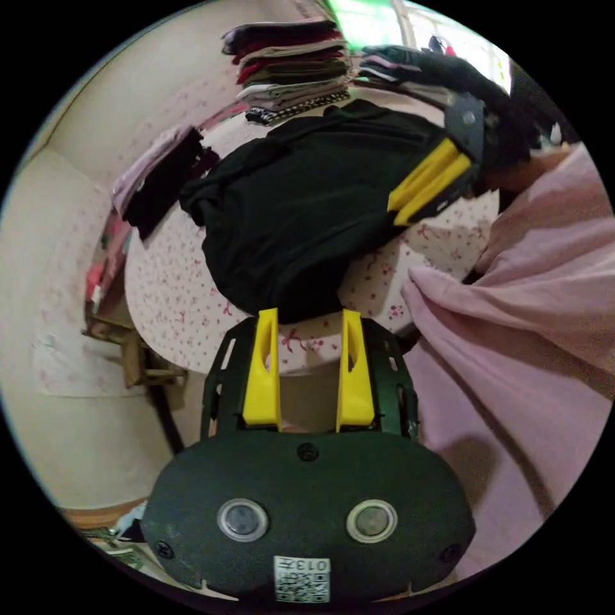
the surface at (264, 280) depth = 24 cm
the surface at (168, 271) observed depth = 34 cm
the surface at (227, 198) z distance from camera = 32 cm
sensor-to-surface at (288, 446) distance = 5 cm
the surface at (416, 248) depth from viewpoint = 21 cm
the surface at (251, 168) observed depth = 32 cm
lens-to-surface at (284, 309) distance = 22 cm
